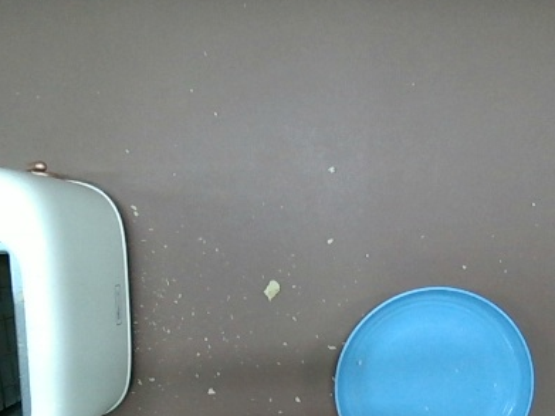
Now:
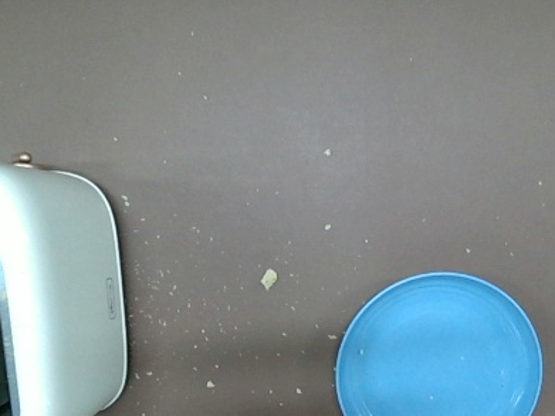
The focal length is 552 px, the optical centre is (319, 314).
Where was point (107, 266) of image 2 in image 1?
[115, 273]
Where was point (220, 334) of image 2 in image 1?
[223, 342]
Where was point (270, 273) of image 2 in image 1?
[273, 284]
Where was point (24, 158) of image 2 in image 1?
[40, 167]
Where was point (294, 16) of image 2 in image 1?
[303, 40]
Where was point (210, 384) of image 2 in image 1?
[211, 391]
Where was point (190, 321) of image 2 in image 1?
[194, 329]
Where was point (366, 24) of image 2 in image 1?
[371, 50]
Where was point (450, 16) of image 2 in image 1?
[451, 44]
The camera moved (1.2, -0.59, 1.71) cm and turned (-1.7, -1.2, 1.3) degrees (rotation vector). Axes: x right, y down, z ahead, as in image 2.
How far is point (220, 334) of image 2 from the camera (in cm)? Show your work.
Match in image 1: (223, 342)
Lens distortion: small
Corrected for the turn = (223, 342) rotated by (1.7, 1.2, -1.3) degrees = (235, 328)
Disparity in x = 235 - 220 = 15 px
Pixels from centre = 235 - 319 = -84 px
Depth = (focal length * move right - pixels from centre * move ahead) / disparity = (552 * 1.2 - (-84) * 1.71) / 15 = (662.4 - (-143.64)) / 15 = 806.04 / 15 = 53.7 cm
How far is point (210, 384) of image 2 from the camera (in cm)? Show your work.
Match in image 1: (211, 391)
Lens distortion: small
Corrected for the turn = (211, 391) rotated by (1.7, 1.2, -1.3) degrees = (225, 376)
Disparity in x = 225 - 210 = 15 px
Pixels from centre = 225 - 319 = -94 px
Depth = (focal length * move right - pixels from centre * move ahead) / disparity = (552 * 1.2 - (-94) * 1.71) / 15 = (662.4 - (-160.74)) / 15 = 823.14 / 15 = 54.9 cm
